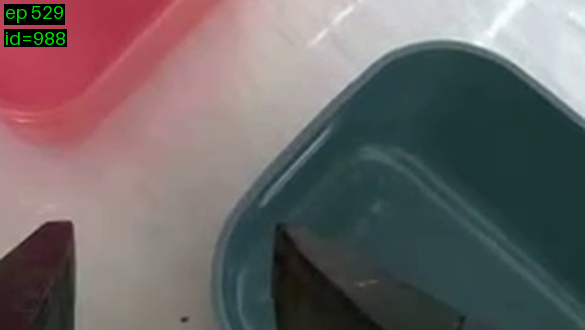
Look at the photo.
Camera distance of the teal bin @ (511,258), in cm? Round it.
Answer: 25 cm.
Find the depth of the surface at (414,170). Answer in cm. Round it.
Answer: 25 cm.
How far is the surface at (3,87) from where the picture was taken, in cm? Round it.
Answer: 23 cm.
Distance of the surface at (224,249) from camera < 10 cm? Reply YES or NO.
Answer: NO.
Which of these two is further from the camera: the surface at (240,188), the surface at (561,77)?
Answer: The surface at (561,77).
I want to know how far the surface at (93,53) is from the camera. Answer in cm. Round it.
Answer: 24 cm.
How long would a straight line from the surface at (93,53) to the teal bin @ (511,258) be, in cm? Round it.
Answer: 15 cm.
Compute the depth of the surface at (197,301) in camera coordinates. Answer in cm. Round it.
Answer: 23 cm.
